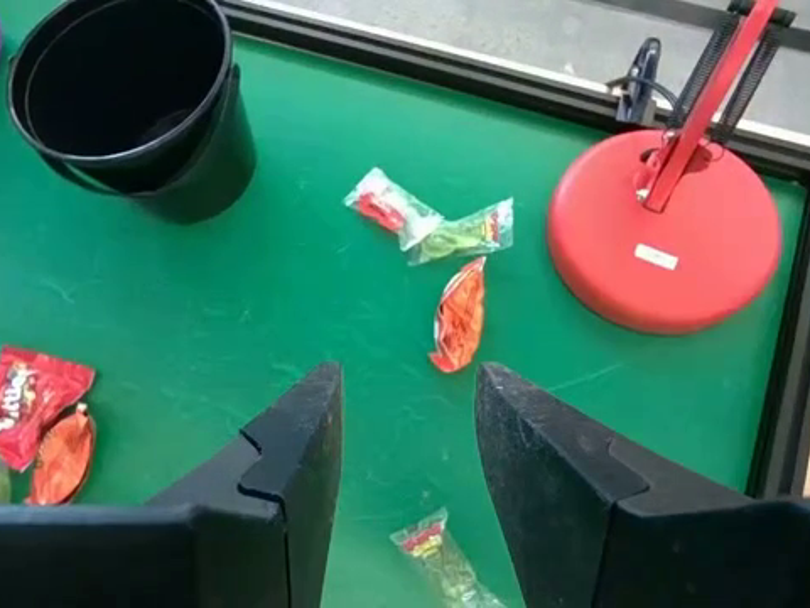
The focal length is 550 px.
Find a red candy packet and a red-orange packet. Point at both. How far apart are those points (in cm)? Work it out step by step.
Red candy packet: pixel (41, 382), depth ≈ 38.8 cm
Red-orange packet: pixel (461, 311), depth ≈ 36.4 cm
Difference in the image plane ≈ 29.8 cm
Depth difference = 38.8 - 36.4 = 2.4 cm
Straight-line distance = sqrt(difference in the image plane^2 + depth difference^2) = sqrt(29.8^2 + 2.4^2) = 29.9 cm
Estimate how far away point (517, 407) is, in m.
0.08
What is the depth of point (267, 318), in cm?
40.0
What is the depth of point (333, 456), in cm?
9.0
